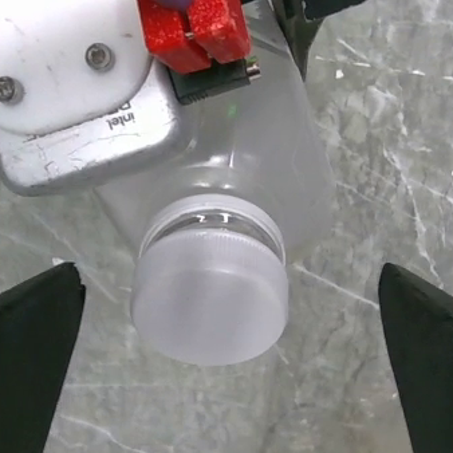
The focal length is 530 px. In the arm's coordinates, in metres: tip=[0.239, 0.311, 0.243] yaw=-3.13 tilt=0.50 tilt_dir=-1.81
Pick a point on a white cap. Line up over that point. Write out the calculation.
White cap: pixel (212, 287)
Spot straight below the gripper: (228, 276)
Error right in the picture ≈ -0.006 m
Error up in the picture ≈ 0.010 m, ignoring height (the point only appears below the landing spot because of the viewpoint)
Picture right, in the arm's axes = (cos(yaw), sin(yaw)) = (cos(-3.13), sin(-3.13)) = (-1.000, -0.012)
Picture up, in the arm's axes = (-sin(yaw), cos(yaw)) = (0.012, -1.000)
Move = error right · picture right + error up · picture up = -0.006 · (-1.000, -0.012) + 0.010 · (0.012, -1.000) = (0.006, -0.010) m
New position = tip + move = (0.239, 0.311) + (0.006, -0.010) = (0.245, 0.301) m
Length of the move = √(0.006² + (-0.010)²) = 0.012 m
Lined up to begin with (within 0.02 m)? 0.012 < 0.02, so yes
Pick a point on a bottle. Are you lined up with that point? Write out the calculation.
Bottle: pixel (215, 220)
Spot straight below the gripper: (228, 276)
Error right in the picture ≈ -0.005 m
Error up in the picture ≈ 0.023 m
Picture right, in the arm's axes = (cos(yaw), sin(yaw)) = (cos(-3.13), sin(-3.13)) = (-1.000, -0.012)
Picture up, in the arm's axes = (-sin(yaw), cos(yaw)) = (0.012, -1.000)
Move = error right · picture right + error up · picture up = -0.005 · (-1.000, -0.012) + 0.023 · (0.012, -1.000) = (0.005, -0.023) m
New position = tip + move = (0.239, 0.311) + (0.005, -0.023) = (0.244, 0.288) m
Length of the move = √(0.005² + (-0.023)²) = 0.024 m
Lined up (within 0.02 m)? 0.024 ≥ 0.02, so no
